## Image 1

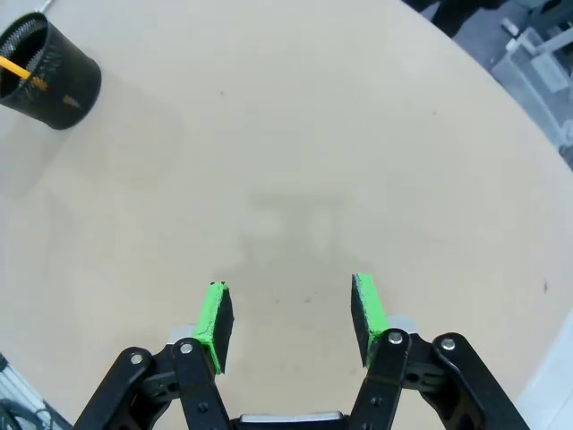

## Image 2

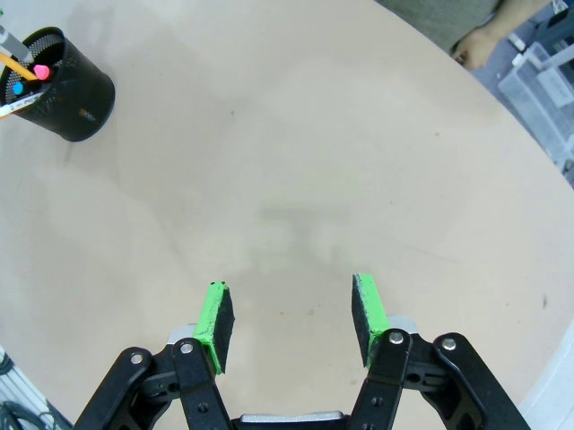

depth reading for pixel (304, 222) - 28.2 centimetres
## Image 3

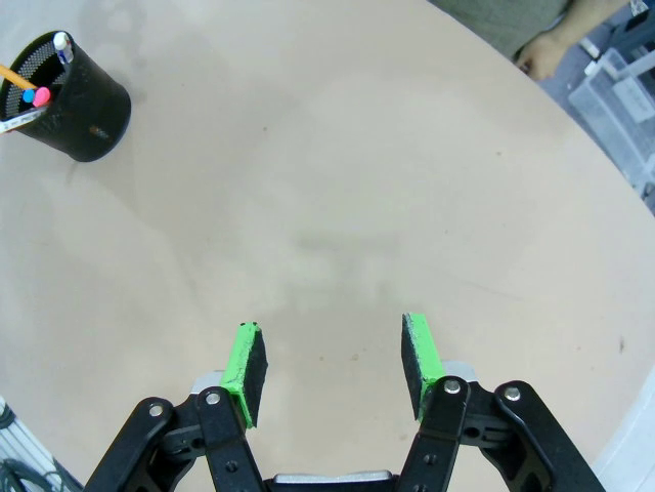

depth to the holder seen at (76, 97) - 20.2 centimetres
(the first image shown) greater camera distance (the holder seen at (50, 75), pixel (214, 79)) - Pixel (214, 79)
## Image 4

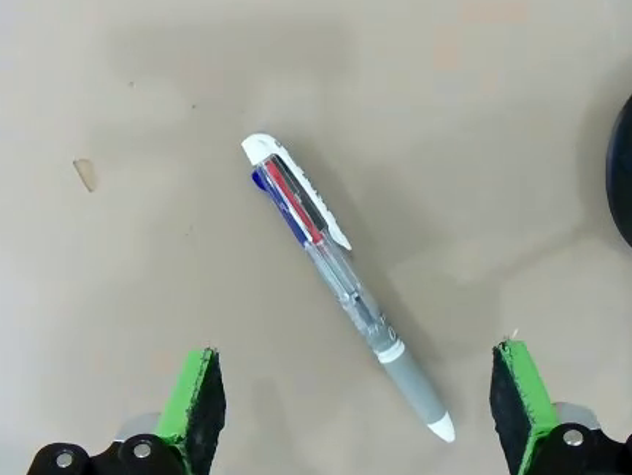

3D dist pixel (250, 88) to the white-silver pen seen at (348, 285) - 7.3 centimetres
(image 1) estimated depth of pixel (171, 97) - 26.5 centimetres
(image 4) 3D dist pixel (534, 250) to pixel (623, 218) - 3.6 centimetres
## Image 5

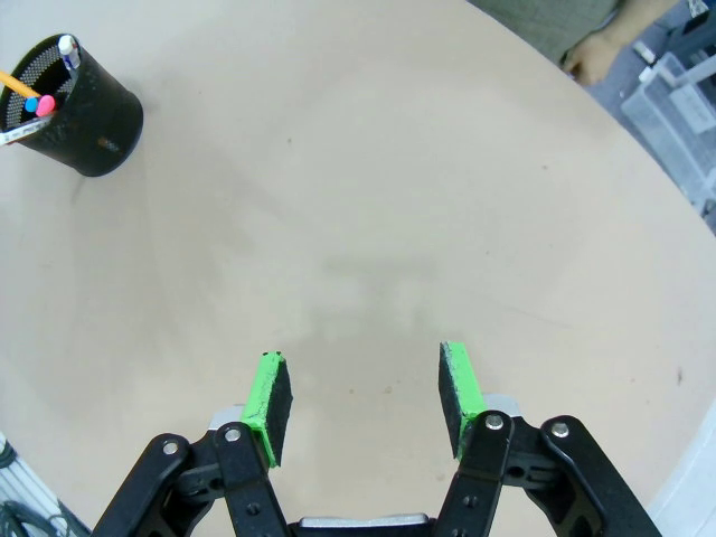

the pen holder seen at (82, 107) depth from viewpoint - 20.2 centimetres
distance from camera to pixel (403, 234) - 28.3 centimetres
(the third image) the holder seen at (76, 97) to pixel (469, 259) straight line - 32.3 centimetres
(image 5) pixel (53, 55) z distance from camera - 19.8 centimetres
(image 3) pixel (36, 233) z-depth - 27.4 centimetres
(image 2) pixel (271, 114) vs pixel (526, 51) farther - Pixel (526, 51)
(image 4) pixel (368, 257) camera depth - 18.2 centimetres
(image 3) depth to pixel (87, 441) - 27.0 centimetres
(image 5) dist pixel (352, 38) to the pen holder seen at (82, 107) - 21.1 centimetres
